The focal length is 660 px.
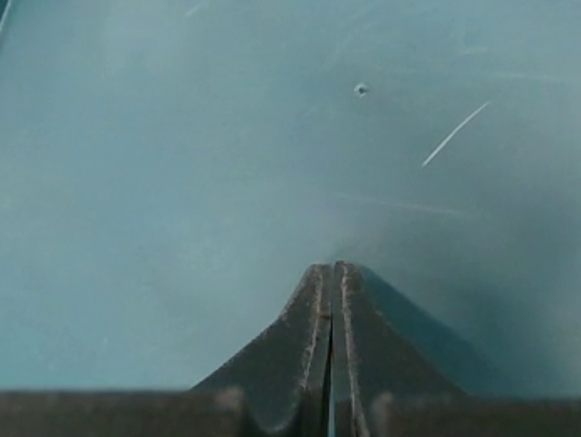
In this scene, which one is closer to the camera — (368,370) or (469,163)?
(368,370)

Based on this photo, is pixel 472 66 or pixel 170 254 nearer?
pixel 472 66

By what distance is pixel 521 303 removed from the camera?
14.0cm

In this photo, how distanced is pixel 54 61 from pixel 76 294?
0.063 m

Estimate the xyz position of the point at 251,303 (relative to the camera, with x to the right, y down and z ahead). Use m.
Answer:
(-0.009, 0.020, 0.160)

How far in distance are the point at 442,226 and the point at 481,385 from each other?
0.036 meters

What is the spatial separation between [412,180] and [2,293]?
0.371 ft

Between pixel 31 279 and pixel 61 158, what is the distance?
0.033 metres

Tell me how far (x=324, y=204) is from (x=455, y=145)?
0.033 m

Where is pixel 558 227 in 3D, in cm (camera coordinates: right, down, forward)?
(5.8, 0.2, 13.8)

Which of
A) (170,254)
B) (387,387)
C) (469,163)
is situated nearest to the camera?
(387,387)

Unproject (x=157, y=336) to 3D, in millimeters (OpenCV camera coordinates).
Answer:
(-33, 29, 167)

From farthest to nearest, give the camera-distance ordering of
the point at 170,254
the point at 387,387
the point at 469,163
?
the point at 170,254 → the point at 469,163 → the point at 387,387

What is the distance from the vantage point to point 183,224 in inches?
6.56

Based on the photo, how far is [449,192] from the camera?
14.6cm

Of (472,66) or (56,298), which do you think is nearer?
(472,66)

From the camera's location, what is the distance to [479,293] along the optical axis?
14.3 centimetres

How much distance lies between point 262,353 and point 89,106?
10.8 centimetres

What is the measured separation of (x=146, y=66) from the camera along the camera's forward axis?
172 millimetres

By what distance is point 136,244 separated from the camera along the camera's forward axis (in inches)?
6.70

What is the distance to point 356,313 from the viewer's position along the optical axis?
0.110 m

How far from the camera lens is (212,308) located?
16.3 centimetres

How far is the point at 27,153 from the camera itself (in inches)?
7.17
